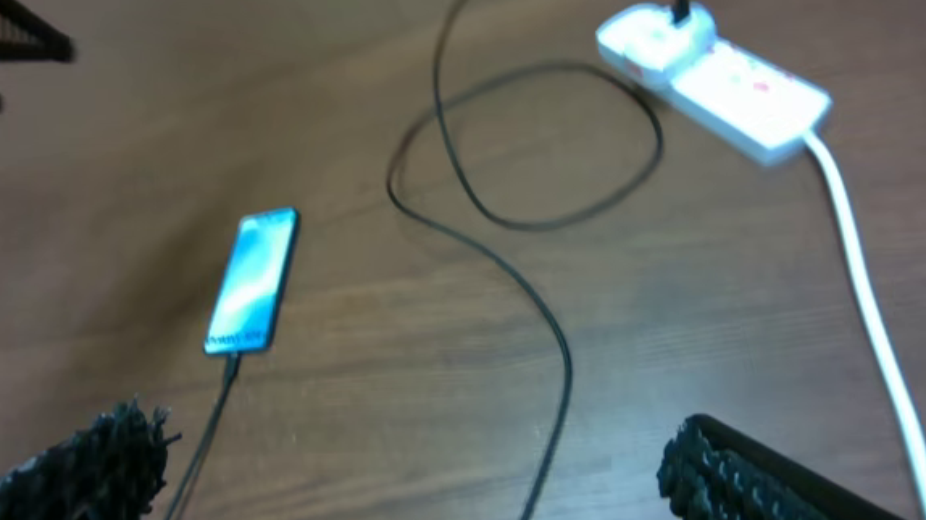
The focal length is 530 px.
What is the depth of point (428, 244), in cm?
47.4
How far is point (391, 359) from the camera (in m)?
0.426
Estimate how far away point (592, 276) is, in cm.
39.7
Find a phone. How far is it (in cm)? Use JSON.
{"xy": [242, 325], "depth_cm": 49.6}
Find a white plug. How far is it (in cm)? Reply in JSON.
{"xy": [750, 102], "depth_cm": 39.6}
